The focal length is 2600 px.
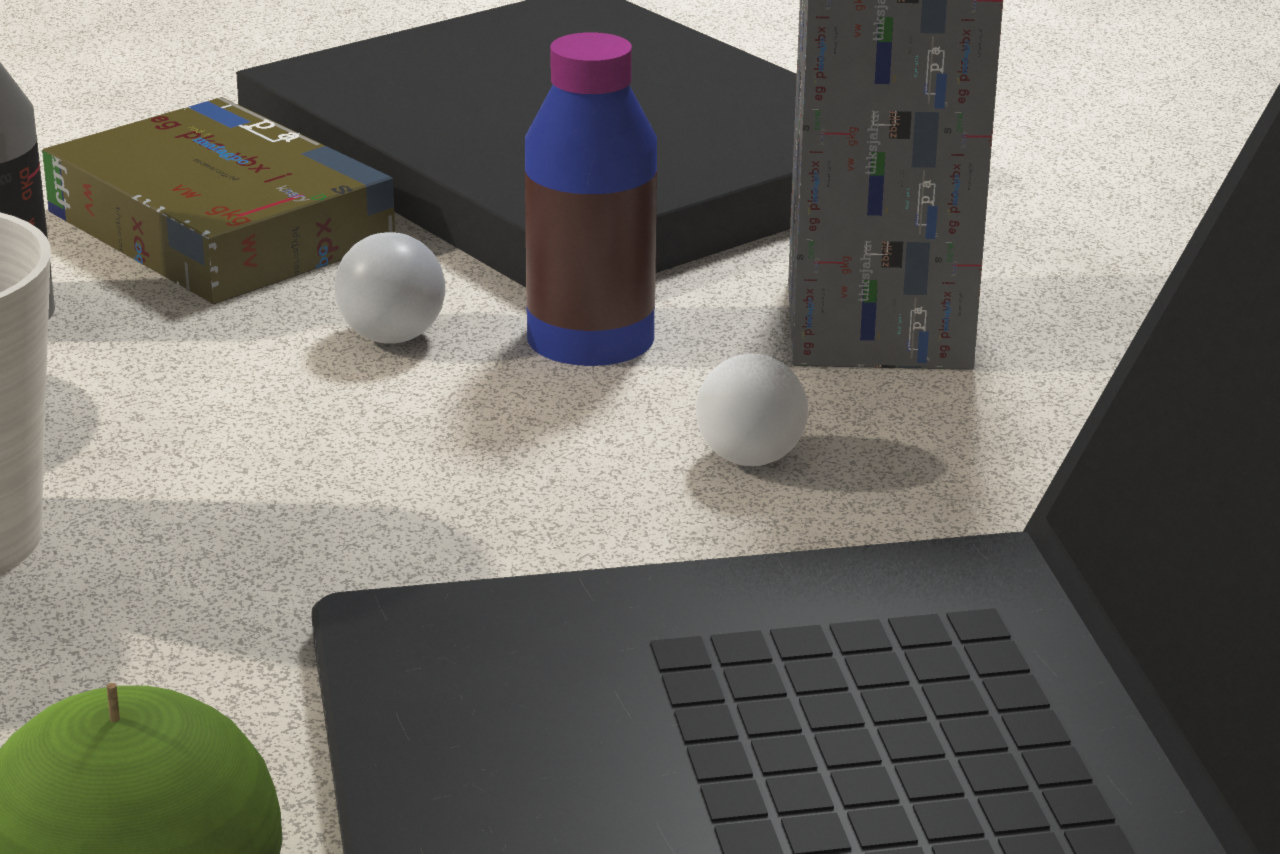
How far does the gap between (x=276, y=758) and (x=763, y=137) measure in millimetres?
456

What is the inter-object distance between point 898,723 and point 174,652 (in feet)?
0.752

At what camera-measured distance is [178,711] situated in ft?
2.184

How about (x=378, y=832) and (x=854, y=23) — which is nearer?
(x=378, y=832)

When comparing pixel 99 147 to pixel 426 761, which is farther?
pixel 99 147

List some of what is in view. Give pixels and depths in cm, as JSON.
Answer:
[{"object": "bottle", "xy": [590, 209], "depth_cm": 96.5}]

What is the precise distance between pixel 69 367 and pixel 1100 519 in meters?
0.402

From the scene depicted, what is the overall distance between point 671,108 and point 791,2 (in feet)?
0.759

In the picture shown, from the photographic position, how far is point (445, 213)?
108.8 centimetres

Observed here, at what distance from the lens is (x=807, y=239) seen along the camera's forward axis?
0.972m

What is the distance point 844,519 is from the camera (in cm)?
89.6

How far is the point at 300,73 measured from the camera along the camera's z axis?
3.921ft

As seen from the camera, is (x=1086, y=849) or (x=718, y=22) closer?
(x=1086, y=849)

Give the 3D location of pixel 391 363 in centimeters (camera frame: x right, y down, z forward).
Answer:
(-9.5, -2.4, 99.6)

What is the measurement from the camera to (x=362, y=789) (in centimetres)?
73.6

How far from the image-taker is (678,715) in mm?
768

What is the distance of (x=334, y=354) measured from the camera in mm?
1002

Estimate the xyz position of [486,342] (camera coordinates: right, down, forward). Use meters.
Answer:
(-0.060, -0.033, 1.013)
